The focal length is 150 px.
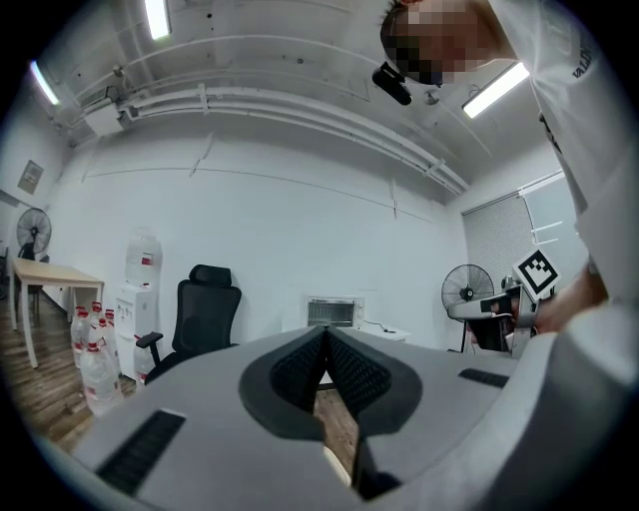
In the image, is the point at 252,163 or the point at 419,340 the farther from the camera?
the point at 419,340

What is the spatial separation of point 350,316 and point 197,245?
1432 mm

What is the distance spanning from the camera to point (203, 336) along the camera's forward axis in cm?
86.2

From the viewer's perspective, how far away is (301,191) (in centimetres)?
153.0

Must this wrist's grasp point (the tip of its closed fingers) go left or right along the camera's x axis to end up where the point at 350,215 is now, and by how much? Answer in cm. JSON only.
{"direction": "right", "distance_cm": 31.9}

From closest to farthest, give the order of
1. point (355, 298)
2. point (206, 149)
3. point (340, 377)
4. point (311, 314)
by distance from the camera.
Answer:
point (340, 377) → point (311, 314) → point (355, 298) → point (206, 149)

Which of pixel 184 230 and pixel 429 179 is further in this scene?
pixel 429 179

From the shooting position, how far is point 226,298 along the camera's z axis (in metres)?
1.06

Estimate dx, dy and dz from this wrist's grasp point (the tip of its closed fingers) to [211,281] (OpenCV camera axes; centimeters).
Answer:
(-91.5, 18.7, 95.3)

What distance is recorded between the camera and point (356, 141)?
148.7 cm

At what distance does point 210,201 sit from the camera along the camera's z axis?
1235 millimetres

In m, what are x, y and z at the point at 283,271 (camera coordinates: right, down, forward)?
(-0.352, 0.175, 1.334)

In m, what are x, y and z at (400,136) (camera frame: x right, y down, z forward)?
(0.892, -1.320, 1.337)

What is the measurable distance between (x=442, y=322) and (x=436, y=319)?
189 mm

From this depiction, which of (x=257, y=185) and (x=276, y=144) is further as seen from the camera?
(x=276, y=144)

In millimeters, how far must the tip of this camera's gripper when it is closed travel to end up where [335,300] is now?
881

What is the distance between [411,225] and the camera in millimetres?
1933

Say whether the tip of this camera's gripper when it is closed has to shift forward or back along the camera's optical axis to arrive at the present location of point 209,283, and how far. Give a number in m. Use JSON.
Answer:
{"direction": "forward", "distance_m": 0.943}

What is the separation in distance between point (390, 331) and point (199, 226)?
1.88 metres

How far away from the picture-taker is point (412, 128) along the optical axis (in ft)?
5.51

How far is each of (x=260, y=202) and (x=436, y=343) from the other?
300.7 centimetres

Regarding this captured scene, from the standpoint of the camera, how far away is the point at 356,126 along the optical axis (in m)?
1.35

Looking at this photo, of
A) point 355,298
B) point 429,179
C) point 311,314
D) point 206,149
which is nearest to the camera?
point 311,314

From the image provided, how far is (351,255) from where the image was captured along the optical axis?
5.123 feet

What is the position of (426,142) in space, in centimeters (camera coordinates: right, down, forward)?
(183.4, -193.8, 196.4)

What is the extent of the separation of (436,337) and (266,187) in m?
3.02

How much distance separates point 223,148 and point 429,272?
10.300 feet
